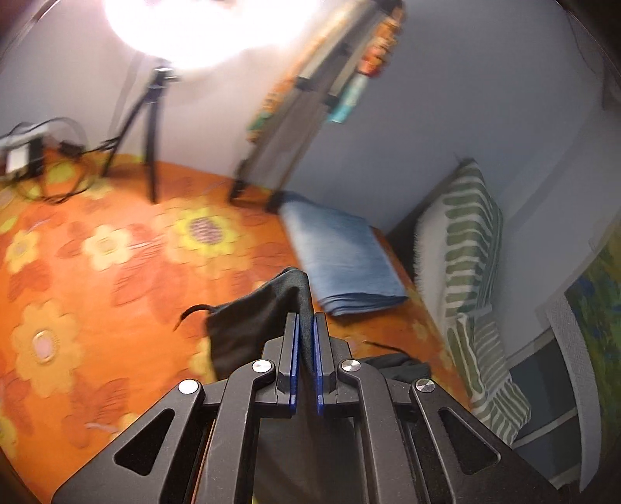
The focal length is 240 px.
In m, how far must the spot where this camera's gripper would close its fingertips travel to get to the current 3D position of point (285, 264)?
0.27

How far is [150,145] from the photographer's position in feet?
0.84

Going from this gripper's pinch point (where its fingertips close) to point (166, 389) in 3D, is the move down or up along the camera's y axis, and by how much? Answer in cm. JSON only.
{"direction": "down", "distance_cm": 9.2}

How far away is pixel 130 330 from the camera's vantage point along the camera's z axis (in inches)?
7.35

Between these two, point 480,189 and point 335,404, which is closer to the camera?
point 335,404

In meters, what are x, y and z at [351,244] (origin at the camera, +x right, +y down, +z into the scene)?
(0.091, -0.028, 0.488)

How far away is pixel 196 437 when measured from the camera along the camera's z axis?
0.05 m

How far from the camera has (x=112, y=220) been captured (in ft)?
0.80

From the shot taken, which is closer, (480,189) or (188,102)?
(188,102)

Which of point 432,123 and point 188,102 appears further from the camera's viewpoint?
point 432,123

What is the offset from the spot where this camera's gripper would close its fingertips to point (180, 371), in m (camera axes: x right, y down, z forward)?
(-0.127, 0.079, 0.064)

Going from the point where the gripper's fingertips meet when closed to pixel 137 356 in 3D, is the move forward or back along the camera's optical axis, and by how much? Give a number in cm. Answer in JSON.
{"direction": "forward", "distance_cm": 4.6}

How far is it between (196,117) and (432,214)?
0.69m

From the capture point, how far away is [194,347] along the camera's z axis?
221 millimetres

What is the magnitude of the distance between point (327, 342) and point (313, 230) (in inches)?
14.39

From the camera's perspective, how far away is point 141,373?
0.550 feet

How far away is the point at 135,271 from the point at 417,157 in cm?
68.2

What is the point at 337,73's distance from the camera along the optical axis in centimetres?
29.9

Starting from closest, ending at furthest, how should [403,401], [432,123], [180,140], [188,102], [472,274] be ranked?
[403,401], [188,102], [180,140], [432,123], [472,274]

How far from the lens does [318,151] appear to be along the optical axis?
1.610 ft

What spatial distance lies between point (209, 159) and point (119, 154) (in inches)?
7.67

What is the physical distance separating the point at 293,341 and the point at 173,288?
220 mm

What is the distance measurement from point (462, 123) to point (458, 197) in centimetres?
23.5

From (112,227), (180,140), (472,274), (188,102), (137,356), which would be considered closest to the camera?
(137,356)

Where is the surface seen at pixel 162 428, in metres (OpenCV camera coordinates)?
(-0.043, 0.050, 0.047)

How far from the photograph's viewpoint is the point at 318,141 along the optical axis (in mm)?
472

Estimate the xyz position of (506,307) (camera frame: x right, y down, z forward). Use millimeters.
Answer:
(1057, 264, 916)
